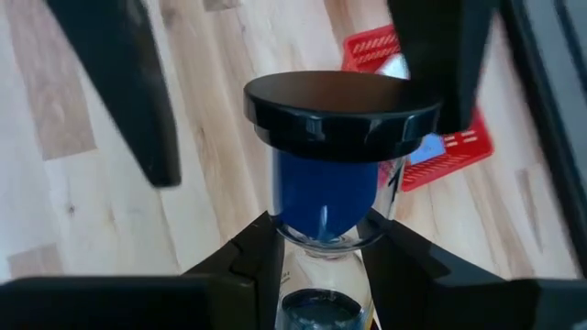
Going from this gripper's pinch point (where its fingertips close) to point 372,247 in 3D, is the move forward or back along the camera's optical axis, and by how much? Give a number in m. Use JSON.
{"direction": "back", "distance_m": 0.022}

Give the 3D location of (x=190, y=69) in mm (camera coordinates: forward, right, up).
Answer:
(301, -105, 98)

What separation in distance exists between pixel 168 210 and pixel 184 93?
4.58 inches

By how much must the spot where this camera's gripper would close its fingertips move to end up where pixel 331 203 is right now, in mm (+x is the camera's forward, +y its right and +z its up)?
(-46, -3, 11)

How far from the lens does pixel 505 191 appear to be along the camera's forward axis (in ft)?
1.170

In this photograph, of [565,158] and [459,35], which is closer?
[459,35]

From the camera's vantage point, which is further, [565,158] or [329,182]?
[565,158]

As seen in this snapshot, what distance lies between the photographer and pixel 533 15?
1.240ft

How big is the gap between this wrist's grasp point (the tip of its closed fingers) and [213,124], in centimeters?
22.1

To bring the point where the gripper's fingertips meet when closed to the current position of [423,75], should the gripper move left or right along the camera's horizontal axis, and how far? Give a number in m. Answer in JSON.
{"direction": "right", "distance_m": 0.024}

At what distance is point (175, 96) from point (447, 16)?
277mm

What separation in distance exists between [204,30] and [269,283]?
30.1 cm

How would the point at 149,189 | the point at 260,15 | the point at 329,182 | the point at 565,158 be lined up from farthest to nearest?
the point at 565,158 > the point at 260,15 > the point at 149,189 > the point at 329,182

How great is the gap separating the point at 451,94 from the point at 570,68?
0.468 metres

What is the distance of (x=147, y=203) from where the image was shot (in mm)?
282

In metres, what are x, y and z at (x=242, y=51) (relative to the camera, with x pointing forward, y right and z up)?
(0.313, -0.054, 0.120)

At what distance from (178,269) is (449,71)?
0.285 m

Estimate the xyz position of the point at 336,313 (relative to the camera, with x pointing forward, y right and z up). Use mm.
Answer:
(78, 11, -39)

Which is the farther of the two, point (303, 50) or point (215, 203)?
point (303, 50)

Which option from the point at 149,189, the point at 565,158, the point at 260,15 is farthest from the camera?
the point at 565,158

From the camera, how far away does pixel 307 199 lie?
0.209ft

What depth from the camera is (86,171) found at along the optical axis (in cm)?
27.5

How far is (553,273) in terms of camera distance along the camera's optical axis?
359mm

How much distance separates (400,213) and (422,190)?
3.8cm

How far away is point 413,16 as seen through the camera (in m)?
0.080

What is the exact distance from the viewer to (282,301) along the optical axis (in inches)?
3.18

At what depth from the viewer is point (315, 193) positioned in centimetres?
6.2
